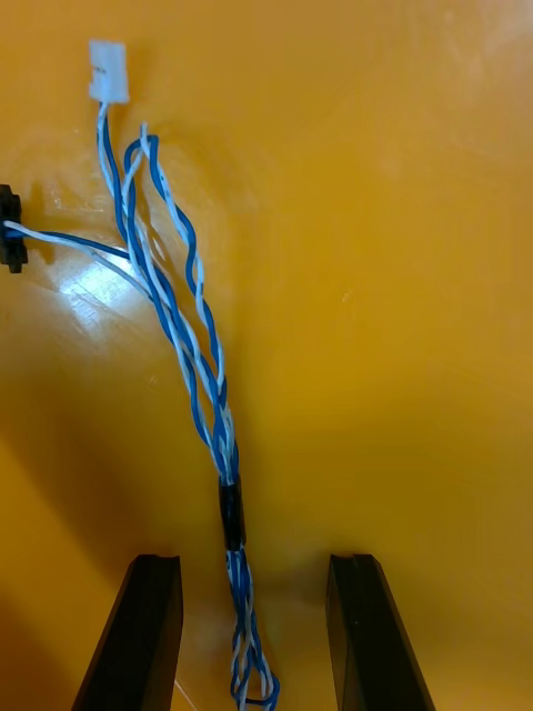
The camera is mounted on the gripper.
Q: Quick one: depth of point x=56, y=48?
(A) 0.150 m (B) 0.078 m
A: (B) 0.078 m
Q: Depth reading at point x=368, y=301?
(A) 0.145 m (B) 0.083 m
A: (B) 0.083 m
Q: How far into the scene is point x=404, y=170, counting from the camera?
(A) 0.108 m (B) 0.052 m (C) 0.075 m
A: (C) 0.075 m
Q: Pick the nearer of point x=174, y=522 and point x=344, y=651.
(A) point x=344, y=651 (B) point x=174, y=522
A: (A) point x=344, y=651
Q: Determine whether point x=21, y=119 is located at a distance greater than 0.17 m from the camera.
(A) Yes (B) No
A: (B) No
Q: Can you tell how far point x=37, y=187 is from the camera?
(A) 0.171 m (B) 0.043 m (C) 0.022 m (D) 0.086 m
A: (D) 0.086 m
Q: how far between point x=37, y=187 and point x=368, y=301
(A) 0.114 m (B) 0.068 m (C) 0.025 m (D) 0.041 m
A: (B) 0.068 m
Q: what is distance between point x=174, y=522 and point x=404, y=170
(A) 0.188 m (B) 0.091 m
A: (B) 0.091 m
